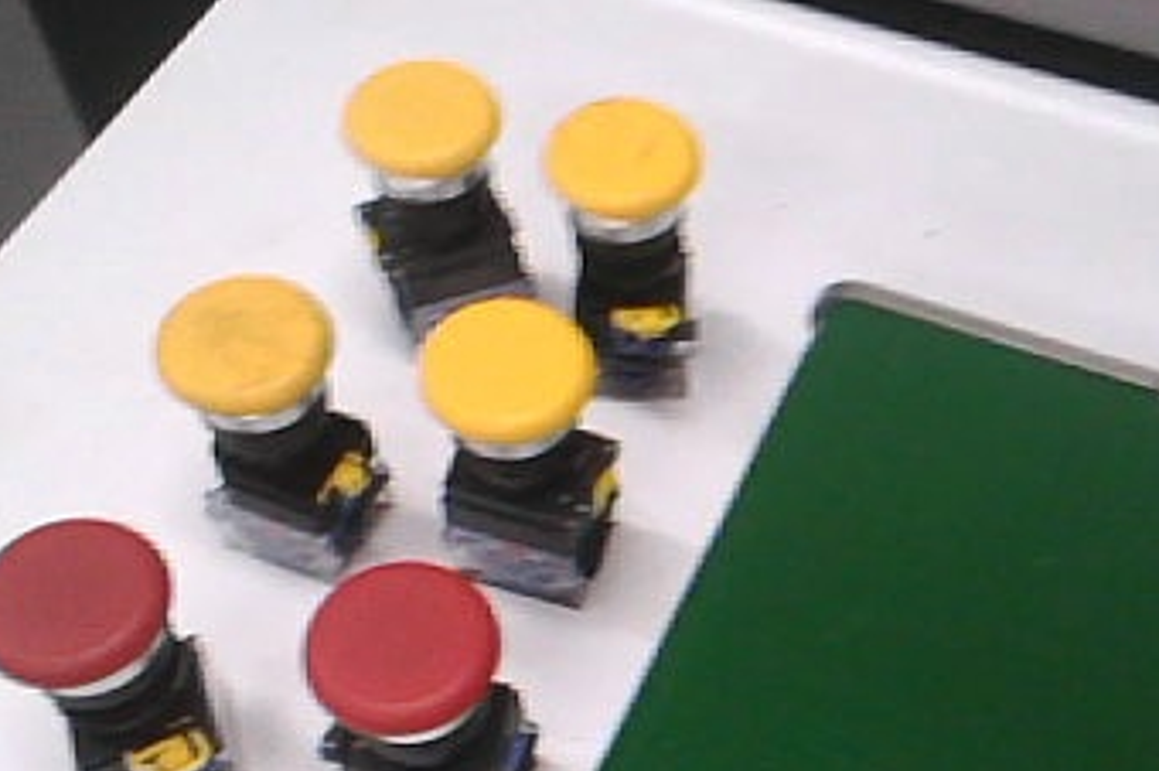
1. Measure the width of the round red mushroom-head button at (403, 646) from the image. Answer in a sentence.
It measures about 3.6 cm.
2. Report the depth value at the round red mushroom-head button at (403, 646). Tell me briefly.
About 31.9 cm.
